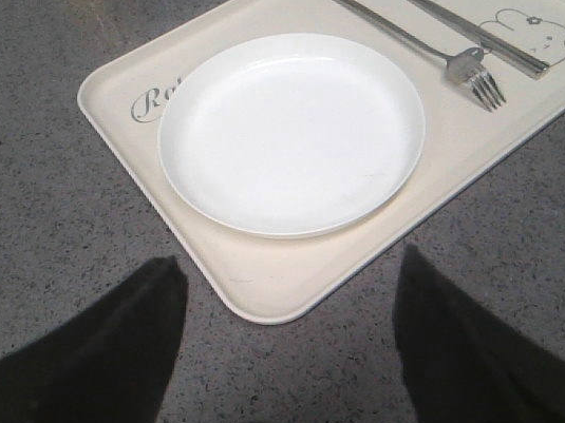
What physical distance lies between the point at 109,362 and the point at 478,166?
310mm

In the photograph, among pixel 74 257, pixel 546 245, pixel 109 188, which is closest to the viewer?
pixel 546 245

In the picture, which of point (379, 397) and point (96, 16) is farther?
point (96, 16)

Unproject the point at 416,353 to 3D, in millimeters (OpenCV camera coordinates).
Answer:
(27, 29, 108)

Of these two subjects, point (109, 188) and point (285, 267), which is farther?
point (109, 188)

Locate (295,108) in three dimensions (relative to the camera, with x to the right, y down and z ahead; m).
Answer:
(0.010, -0.078, 0.387)

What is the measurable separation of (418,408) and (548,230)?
25.2 centimetres

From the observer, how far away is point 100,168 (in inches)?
14.86

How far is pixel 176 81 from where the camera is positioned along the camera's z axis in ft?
1.372

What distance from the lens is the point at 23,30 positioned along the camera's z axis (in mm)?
480

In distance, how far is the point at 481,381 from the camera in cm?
8.1

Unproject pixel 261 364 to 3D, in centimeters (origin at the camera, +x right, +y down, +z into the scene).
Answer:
(-1.1, 8.3, 29.0)

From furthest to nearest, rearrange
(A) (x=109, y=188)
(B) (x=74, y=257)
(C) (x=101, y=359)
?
(A) (x=109, y=188), (B) (x=74, y=257), (C) (x=101, y=359)

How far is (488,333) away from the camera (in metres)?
0.086

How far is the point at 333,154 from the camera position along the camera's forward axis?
0.359m

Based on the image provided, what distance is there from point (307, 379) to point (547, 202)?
186 millimetres

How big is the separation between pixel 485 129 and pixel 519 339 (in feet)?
1.006

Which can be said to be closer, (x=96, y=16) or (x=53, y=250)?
(x=53, y=250)

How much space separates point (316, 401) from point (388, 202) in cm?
13.1

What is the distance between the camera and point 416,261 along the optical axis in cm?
11.3

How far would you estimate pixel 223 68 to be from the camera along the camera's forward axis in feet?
1.320

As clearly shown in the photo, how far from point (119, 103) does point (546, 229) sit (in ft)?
1.047

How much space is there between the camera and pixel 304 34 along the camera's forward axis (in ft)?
1.342
